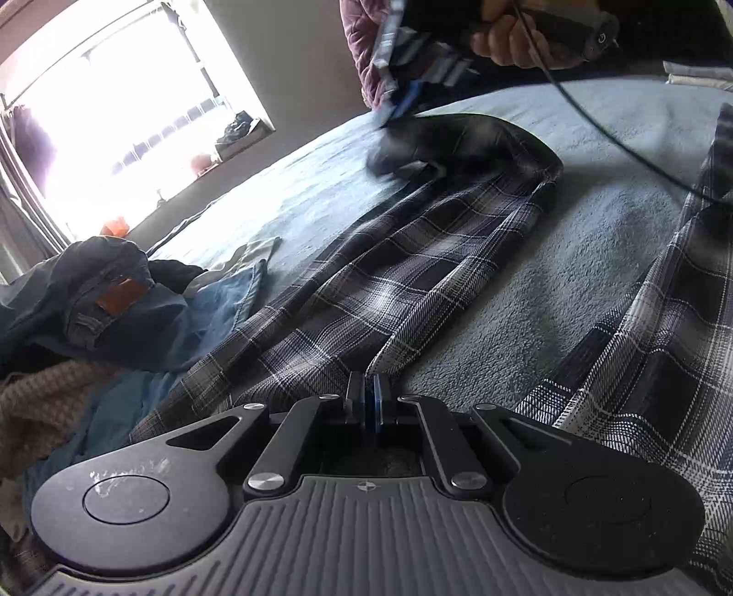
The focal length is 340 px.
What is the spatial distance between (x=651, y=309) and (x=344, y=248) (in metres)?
0.217

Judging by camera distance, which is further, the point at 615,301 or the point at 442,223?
the point at 442,223

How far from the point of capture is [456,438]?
7.7 cm

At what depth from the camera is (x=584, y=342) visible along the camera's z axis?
117mm

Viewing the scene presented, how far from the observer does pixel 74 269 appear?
0.995 ft

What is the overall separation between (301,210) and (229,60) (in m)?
1.958

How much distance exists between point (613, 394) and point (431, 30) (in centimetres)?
27.7

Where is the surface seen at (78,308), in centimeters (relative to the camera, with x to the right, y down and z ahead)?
(-32.2, 0.8, 28.2)

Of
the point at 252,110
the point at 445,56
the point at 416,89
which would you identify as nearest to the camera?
the point at 445,56

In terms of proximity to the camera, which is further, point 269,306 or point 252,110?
point 252,110

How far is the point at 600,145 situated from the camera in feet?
0.800

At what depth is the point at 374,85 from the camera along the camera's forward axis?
854mm

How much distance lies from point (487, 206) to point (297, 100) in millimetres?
2019

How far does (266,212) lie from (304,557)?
59.8 centimetres

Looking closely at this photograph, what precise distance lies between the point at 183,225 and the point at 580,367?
132.8 centimetres

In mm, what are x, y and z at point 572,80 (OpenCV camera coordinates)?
(450, -487, 539)

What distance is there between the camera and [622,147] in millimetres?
223

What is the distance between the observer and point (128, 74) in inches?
64.00

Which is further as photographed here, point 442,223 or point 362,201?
point 362,201

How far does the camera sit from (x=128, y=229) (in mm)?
1681

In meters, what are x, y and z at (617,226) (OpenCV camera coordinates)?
(0.146, -0.043, 0.158)

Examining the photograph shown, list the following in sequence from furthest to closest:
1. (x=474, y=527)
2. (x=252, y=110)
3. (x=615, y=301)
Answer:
(x=252, y=110), (x=615, y=301), (x=474, y=527)

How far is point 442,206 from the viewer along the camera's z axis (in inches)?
10.12
